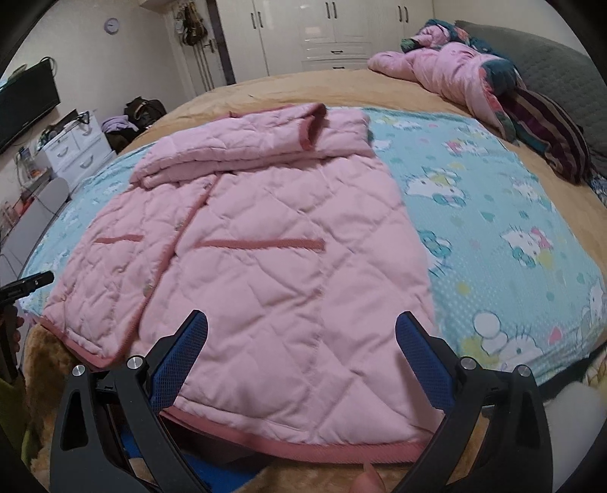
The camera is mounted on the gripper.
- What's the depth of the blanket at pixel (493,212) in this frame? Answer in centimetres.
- 26.1 centimeters
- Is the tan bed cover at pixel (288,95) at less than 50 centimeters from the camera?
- No
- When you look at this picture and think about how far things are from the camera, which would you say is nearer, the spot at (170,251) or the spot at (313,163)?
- The spot at (170,251)
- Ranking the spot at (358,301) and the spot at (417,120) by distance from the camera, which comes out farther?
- The spot at (417,120)
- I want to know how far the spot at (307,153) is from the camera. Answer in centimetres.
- 34.4 centimeters
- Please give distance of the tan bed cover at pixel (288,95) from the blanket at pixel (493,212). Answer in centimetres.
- 87.5 centimeters
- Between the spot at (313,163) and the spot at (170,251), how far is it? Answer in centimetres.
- 24.1 centimeters
